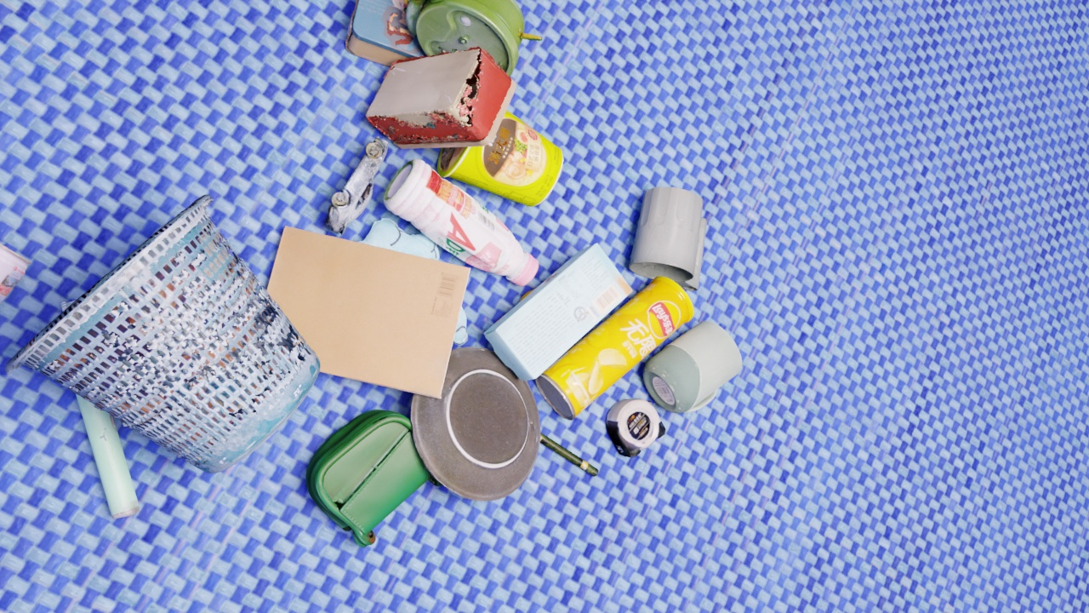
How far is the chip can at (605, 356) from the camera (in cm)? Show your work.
Opposite edges: (547, 403), (684, 289)
True span parallel to the image plane ≈ 22.1 cm
Apparent span = √((684 − 547)² + (403 − 289)²) = 178 px
Focal length ≈ 780 px
Depth = focal length × true span ÷ apparent span = 780 × 22.1 ÷ 178 = 96.8 cm
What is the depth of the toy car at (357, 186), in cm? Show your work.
Opposite edges: (387, 143), (330, 228)
True span parallel to the image plane ≈ 11.6 cm
Apparent span = √((387 − 330)² + (228 − 143)²) = 102 px
Depth = focal length × true span ÷ apparent span = 780 × 11.6 ÷ 102 = 88.7 cm
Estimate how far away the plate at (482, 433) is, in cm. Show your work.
Opposite edges: (475, 347), (475, 500)
True span parallel to the image plane ≈ 17.4 cm
Apparent span = 500 − 347 = 153 px
Depth = focal length × true span ÷ apparent span = 780 × 17.4 ÷ 153 = 88.7 cm
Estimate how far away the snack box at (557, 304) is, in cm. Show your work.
Opposite edges: (502, 362), (614, 263)
True span parallel to the image plane ≈ 17.7 cm
Apparent span = √((614 − 502)² + (362 − 263)²) = 149 px
Depth = focal length × true span ÷ apparent span = 780 × 17.7 ÷ 149 = 92.7 cm
